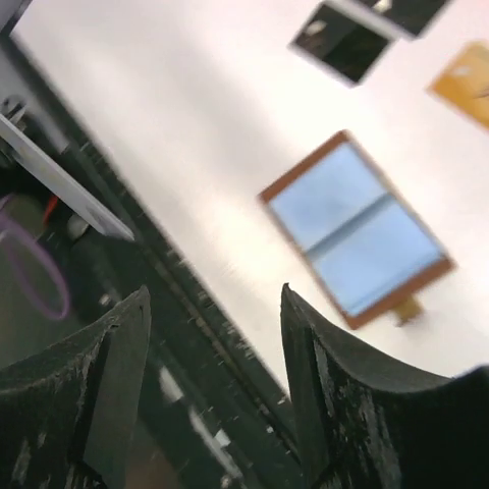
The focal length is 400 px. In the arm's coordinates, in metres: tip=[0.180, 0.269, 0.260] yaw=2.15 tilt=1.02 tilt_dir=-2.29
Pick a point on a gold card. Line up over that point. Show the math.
Gold card: at (487, 84)
Going straight down, the gripper lands at: (329, 287)
Error right in the image ~ 0.136 m
Error up in the image ~ 0.168 m
Image right, in the arm's axes = (cos(yaw), sin(yaw)) = (cos(2.15), sin(2.15)) = (-0.547, 0.837)
Image up, in the arm's axes = (-sin(yaw), cos(yaw)) = (-0.837, -0.547)
Move = error right * image right + error up * image up = 0.136 * (-0.547, 0.837) + 0.168 * (-0.837, -0.547) = (-0.215, 0.022) m
New position = tip + move = (0.180, 0.269) + (-0.215, 0.022) = (-0.035, 0.291) m
Length of the move = sqrt((-0.215)**2 + 0.022**2) = 0.216 m
Lined up before moving (within 0.02 m)? 0.216 >= 0.02, so no
